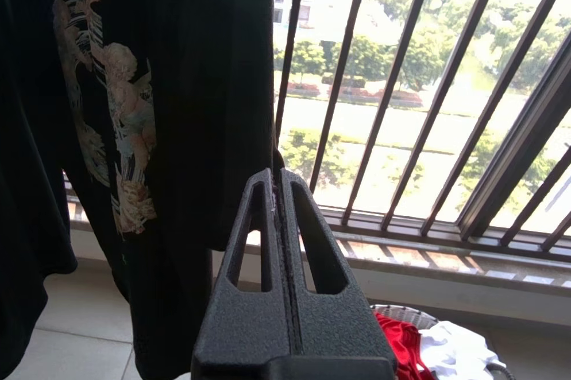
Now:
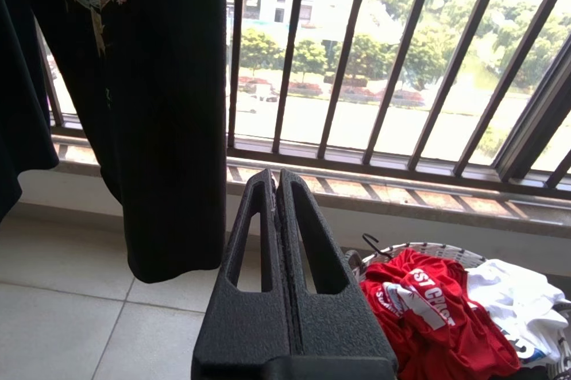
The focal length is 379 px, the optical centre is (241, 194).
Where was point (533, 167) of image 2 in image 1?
[492, 223]
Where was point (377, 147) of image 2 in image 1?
[355, 205]
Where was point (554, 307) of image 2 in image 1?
[486, 367]
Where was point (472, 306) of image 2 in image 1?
[420, 368]
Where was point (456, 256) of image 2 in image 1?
[414, 317]
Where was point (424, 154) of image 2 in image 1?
[397, 211]
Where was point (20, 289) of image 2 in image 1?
[42, 333]
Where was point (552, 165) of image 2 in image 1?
[509, 222]
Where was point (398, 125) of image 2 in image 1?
[372, 191]
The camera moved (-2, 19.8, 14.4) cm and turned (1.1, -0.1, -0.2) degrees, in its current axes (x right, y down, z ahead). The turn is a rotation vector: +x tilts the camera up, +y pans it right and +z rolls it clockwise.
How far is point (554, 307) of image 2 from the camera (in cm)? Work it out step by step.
In image 1: (486, 367)
Lens distortion: small
Without the rotation = (486, 367) rotated by (-1.1, 0.1, 0.2) degrees = (489, 377)
Parallax in y = 377 - 307 = 70 px
Pixels from centre = 377 - 194 = 183 px
Depth = (focal length * move down - pixels from centre * move ahead) / parallax = (379 * 19.8 - 183 * 14.4) / 70 = (7504.2 - 2635.2) / 70 = 4869 / 70 = 69.6 cm
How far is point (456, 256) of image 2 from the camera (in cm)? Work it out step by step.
In image 1: (414, 317)
Lens distortion: small
Without the rotation = (414, 317) rotated by (-1.1, 0.1, 0.2) degrees = (415, 326)
Parallax in y = 326 - 256 = 70 px
Pixels from centre = 326 - 194 = 132 px
Depth = (focal length * move down - pixels from centre * move ahead) / parallax = (379 * 19.8 - 132 * 14.4) / 70 = (7504.2 - 1900.8) / 70 = 5603.4 / 70 = 80.0 cm
